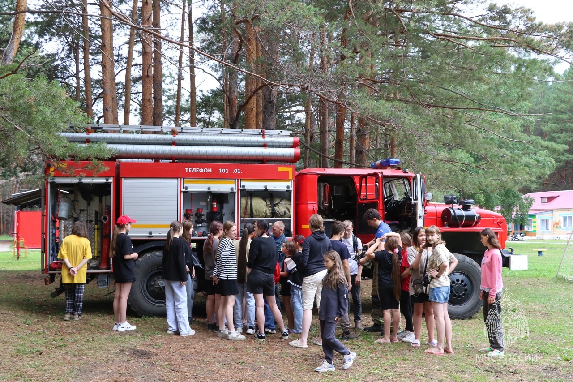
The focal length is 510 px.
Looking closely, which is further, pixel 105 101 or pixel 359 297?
pixel 105 101

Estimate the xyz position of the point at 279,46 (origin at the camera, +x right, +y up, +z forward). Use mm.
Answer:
(-153, 3188, 11219)

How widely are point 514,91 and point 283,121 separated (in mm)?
12200

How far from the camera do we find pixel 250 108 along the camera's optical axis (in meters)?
14.5

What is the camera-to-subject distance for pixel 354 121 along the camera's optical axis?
16.2m

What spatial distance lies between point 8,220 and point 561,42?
2376 inches

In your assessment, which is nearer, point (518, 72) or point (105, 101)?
point (518, 72)

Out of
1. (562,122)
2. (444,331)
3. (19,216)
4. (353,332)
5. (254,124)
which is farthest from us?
(562,122)

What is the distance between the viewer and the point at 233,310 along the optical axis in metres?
7.61

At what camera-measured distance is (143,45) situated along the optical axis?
50.8ft

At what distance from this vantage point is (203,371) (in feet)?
19.0

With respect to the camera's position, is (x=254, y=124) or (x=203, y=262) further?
(x=254, y=124)

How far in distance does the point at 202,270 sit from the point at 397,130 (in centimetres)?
556

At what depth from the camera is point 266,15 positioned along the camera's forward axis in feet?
31.2

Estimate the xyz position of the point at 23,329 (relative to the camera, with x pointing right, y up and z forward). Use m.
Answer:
(-3.84, -2.03, 7.42)

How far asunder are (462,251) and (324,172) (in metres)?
3.16

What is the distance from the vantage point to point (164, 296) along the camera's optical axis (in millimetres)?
8727

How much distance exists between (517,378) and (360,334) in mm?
2524

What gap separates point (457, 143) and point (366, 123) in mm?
3032

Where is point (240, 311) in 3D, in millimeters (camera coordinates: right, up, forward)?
(-693, -1824, 7656)

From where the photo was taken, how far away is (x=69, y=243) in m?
8.07

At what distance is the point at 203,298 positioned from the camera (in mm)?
11242

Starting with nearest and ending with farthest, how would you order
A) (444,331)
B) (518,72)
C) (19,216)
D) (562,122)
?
(444,331) < (518,72) < (19,216) < (562,122)
